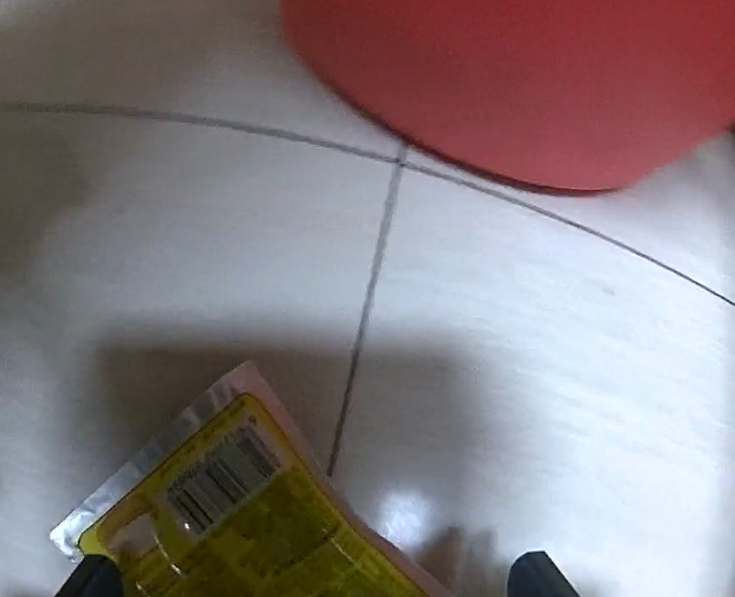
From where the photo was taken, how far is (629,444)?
0.139m

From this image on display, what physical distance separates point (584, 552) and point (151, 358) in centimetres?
13.4

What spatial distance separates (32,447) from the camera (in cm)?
11.3

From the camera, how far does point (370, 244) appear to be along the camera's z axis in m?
0.150

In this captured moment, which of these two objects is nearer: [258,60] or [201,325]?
[201,325]

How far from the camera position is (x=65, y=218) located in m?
0.138

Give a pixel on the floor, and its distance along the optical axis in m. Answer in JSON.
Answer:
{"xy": [566, 363], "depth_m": 0.145}

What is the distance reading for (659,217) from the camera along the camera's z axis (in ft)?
0.562

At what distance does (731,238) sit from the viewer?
0.589ft

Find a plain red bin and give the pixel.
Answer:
(566, 2)

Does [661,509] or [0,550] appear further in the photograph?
[661,509]

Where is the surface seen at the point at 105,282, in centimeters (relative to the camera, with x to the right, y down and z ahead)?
(-7.4, -0.7, 13.4)

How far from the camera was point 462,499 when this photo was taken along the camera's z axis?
12.5cm

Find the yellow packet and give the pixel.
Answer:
(267, 582)

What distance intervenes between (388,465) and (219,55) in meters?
0.150

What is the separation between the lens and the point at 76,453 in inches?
4.54

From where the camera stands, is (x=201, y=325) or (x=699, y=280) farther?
(x=699, y=280)

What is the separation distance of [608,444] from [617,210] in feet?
0.269

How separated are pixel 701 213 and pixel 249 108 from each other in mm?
176

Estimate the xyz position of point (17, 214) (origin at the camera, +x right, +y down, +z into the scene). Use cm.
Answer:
(-10.9, -3.3, 13.6)
